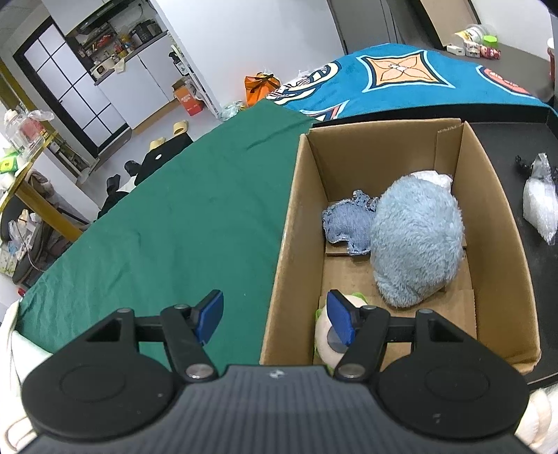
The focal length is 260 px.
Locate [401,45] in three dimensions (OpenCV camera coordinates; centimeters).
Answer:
(32.1, -47.6, 47.7)

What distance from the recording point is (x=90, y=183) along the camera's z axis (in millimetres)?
2204

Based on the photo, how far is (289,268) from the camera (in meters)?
0.158

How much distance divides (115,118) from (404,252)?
3.253 metres

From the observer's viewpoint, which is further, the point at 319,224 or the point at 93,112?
the point at 93,112

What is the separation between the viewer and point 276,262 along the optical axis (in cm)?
28.9

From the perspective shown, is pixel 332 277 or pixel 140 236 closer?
pixel 332 277

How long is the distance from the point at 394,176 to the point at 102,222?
609mm

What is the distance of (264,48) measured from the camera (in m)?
1.202

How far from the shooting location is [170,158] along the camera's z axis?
1.050 metres

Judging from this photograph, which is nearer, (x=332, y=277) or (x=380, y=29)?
(x=332, y=277)

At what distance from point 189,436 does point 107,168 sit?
2.802 m

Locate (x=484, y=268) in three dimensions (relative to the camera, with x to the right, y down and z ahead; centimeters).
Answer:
(16.2, 2.8, 15.1)

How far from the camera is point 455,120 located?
0.167 m

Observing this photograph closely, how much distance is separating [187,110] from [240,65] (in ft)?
2.564

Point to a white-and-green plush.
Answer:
[326, 331]

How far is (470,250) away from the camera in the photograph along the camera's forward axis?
0.180 meters

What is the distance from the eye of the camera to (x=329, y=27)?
4.044 feet
